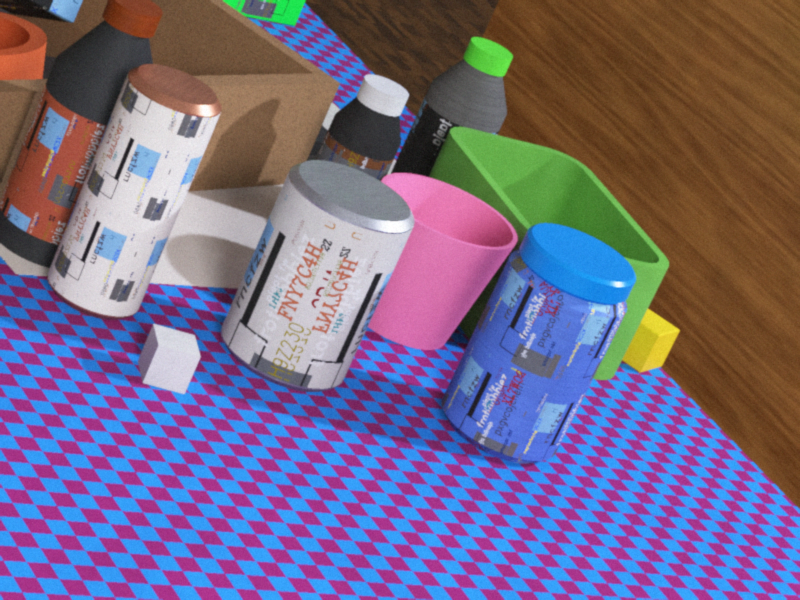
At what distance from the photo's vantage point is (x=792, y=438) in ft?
6.48

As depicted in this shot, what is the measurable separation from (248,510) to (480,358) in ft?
0.70

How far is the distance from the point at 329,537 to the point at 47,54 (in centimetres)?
54.7

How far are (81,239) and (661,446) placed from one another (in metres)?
0.39

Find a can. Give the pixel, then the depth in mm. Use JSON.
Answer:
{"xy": [316, 276], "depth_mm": 1441}

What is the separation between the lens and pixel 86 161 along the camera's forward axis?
1457 millimetres

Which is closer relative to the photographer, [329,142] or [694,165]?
[329,142]

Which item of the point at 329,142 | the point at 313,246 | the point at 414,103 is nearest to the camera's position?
the point at 313,246

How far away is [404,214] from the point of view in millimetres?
1459

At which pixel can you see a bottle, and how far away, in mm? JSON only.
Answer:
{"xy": [71, 128], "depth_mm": 1451}

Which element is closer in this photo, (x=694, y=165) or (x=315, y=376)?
(x=315, y=376)

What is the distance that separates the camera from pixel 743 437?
6.616 ft

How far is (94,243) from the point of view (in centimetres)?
143.2

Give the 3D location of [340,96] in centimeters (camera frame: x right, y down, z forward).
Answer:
(-4.3, -14.7, 194.1)

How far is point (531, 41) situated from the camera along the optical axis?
2.27 meters

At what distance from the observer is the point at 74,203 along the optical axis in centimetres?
146.8

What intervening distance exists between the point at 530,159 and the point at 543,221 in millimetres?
46

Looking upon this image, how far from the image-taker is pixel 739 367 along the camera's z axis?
2028 millimetres

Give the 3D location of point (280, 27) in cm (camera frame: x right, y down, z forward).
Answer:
(-9.0, -20.6, 202.6)
